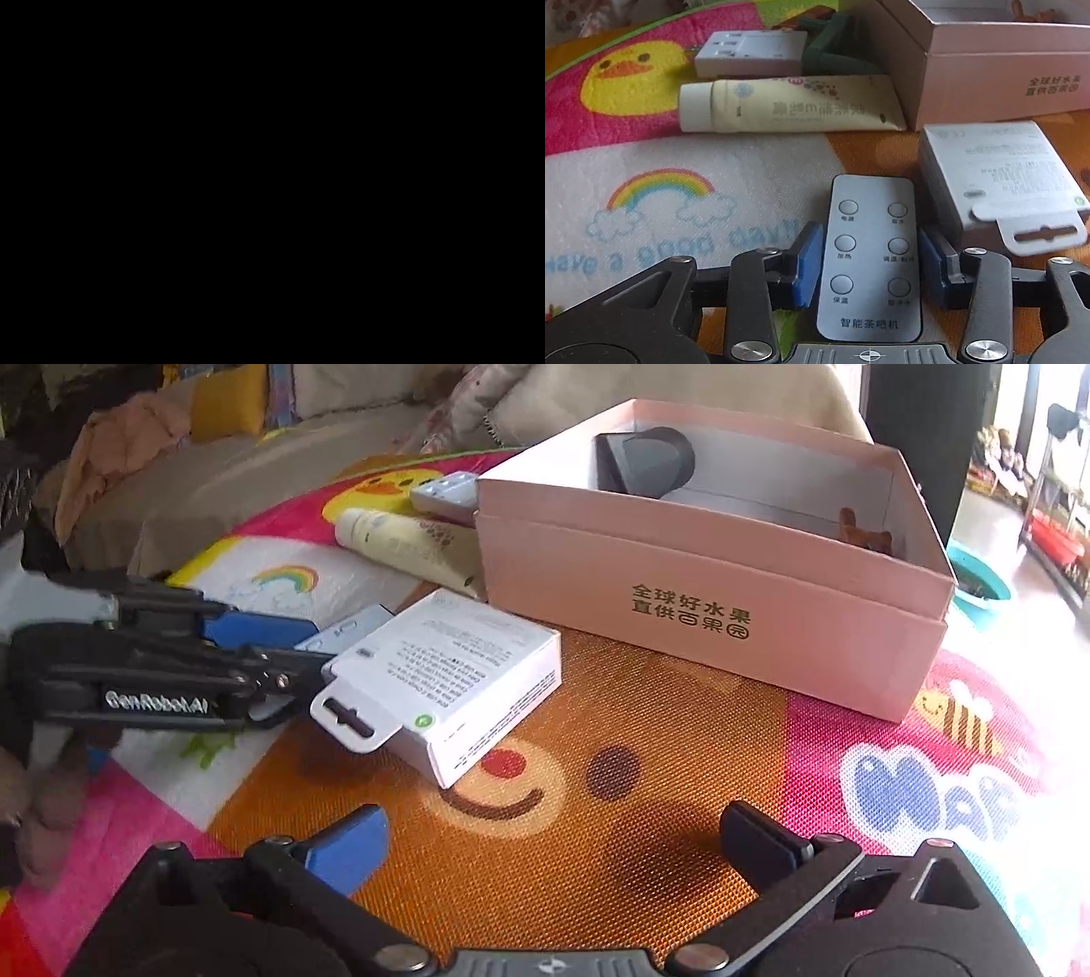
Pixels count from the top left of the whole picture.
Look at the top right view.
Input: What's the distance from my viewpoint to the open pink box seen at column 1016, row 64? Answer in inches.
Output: ~8.8 in
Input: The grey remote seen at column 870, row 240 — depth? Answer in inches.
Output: ~5.4 in
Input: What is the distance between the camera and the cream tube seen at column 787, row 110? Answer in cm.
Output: ~22.0 cm
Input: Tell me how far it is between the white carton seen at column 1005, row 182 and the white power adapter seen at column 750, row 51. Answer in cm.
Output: ~19.1 cm
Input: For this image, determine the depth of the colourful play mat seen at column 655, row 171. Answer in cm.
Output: ~19.0 cm
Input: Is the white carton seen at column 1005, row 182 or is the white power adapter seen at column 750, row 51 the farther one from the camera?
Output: the white power adapter
